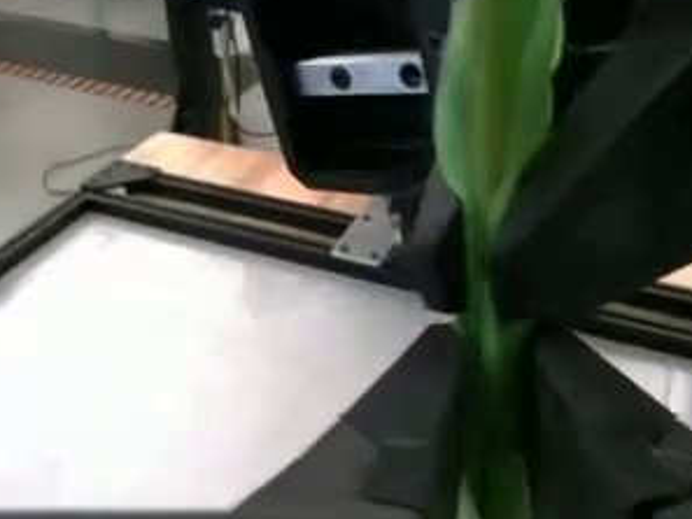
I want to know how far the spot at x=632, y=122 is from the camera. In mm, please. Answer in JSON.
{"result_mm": 100}

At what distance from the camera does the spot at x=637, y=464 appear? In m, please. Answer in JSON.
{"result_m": 0.064}

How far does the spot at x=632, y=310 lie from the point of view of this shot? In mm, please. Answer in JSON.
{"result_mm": 640}

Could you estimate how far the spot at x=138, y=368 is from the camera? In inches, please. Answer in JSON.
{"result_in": 24.7}

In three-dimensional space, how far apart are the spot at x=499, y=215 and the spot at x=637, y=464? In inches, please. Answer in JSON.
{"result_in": 1.6}

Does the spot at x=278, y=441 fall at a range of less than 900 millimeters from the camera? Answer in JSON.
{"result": true}

